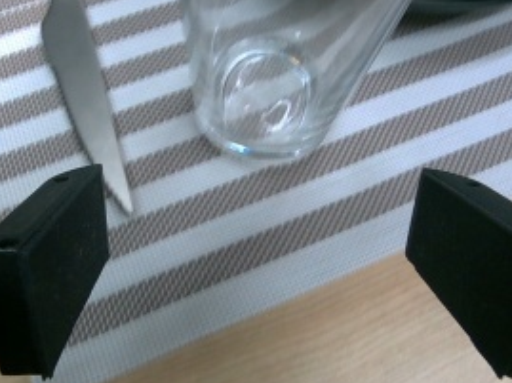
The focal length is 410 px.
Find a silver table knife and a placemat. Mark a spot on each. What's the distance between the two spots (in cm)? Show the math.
Silver table knife: pixel (71, 48), depth ≈ 17.6 cm
Placemat: pixel (488, 101), depth ≈ 17.3 cm
Difference across the image ≈ 17.9 cm
Depth difference = 17.6 - 17.3 = 0.3 cm
Straight-line distance = √(difference across the image² + depth difference²) = √(17.9² + 0.3²) = 17.9 cm
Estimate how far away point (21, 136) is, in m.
0.165
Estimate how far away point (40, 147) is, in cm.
16.4
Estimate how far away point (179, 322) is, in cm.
14.4
